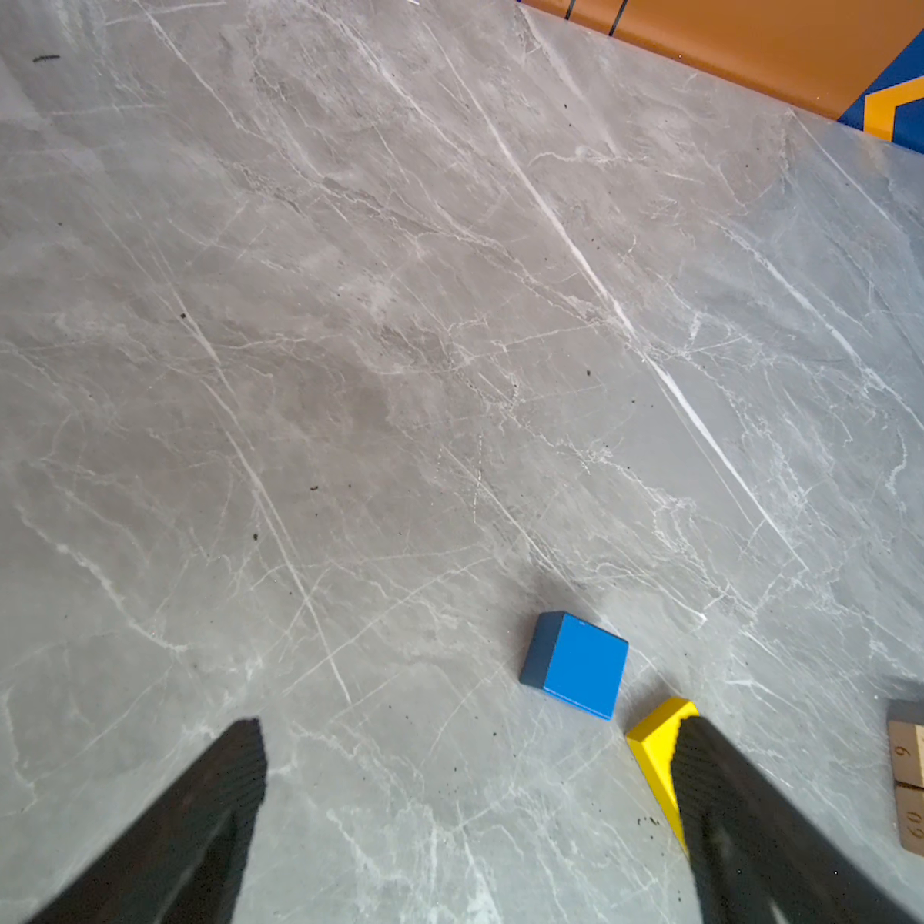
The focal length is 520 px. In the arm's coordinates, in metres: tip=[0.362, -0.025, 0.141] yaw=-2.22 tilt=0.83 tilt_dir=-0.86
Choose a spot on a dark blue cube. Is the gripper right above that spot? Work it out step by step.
Dark blue cube: at (579, 656)
Spot straight below the gripper: (394, 695)
Gap right in the image ≈ 0.069 m
Gap up in the image ≈ 0.013 m
Image right, in the arm's axes = (cos(yaw), sin(yaw)) = (cos(-2.22), sin(-2.22)) = (-0.605, -0.797)
Image up, in the arm's axes = (-sin(yaw), cos(yaw)) = (0.797, -0.605)
Move = gap right × image right + gap up × image up = 0.069 × (-0.605, -0.797) + 0.013 × (0.797, -0.605) = (-0.031, -0.063) m
New position = tip + move = (0.362, -0.025) + (-0.031, -0.063) = (0.331, -0.088) m
Distance to move = √((-0.031)² + (-0.063)²) = 0.070 m
Lined up (within 0.02 m)? 0.070 ≥ 0.02, so no
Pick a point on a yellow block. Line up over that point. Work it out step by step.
Yellow block: at (651, 739)
Spot straight below the gripper: (394, 695)
Gap right in the image ≈ 0.107 m
Gap up in the image ≈ -0.017 m
Image right, in the arm's axes = (cos(yaw), sin(yaw)) = (cos(-2.22), sin(-2.22)) = (-0.605, -0.797)
Image up, in the arm's axes = (-sin(yaw), cos(yaw)) = (0.797, -0.605)
Move = gap right × image right + gap up × image up = 0.107 × (-0.605, -0.797) + (-0.017) × (0.797, -0.605) = (-0.078, -0.075) m
New position = tip + move = (0.362, -0.025) + (-0.078, -0.075) = (0.284, -0.100) m
Distance to move = √((-0.078)² + (-0.075)²) = 0.108 m
Already lined up (within 0.02 m)? 0.108 ≥ 0.02, so no
